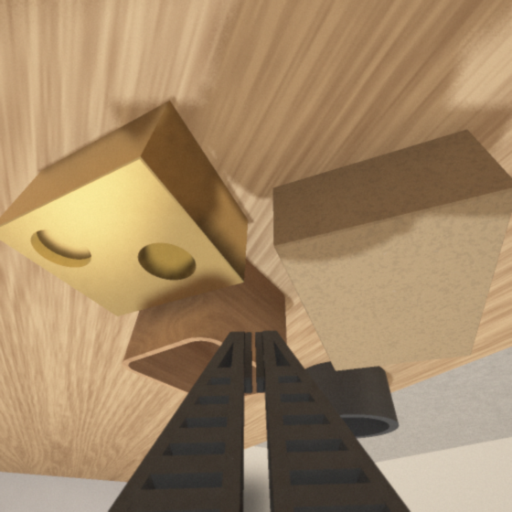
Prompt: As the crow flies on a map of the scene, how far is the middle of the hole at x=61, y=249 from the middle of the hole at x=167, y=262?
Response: ~0.042 metres

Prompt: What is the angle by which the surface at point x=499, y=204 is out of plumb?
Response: ~90 degrees

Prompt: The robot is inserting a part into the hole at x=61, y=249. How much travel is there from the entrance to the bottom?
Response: ~0.005 metres

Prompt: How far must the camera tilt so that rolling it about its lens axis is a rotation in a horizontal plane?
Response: ~48 degrees

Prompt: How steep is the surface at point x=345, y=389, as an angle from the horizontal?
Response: ~90 degrees

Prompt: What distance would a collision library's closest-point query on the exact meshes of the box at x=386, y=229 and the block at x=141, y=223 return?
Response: ~0.019 metres

